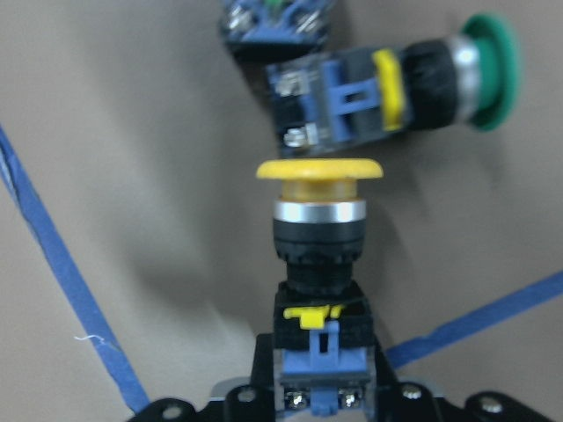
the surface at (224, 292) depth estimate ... 16.8 centimetres.
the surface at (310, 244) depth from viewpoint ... 11.2 centimetres.
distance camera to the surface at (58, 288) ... 16.7 centimetres.
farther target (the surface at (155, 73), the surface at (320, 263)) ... The surface at (155, 73).
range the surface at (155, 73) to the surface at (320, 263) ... 10.0 centimetres.
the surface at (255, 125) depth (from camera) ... 16.0 centimetres.
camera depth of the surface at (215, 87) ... 15.7 centimetres.
